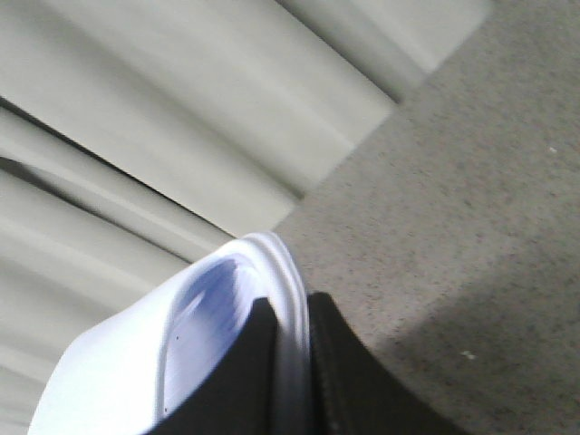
### Please report the distance between the lens and the surface at x=232, y=33. Report lengths in inches. Number only.
17.5

### distance camera the surface at x=232, y=325
Report lengths in inches. Number only.
6.4

### The surface at x=80, y=203 or the surface at x=454, y=202, farther from camera?
surface at x=80, y=203

### How far from the camera would you say the surface at x=4, y=266 is (inches)? Number only.
24.6

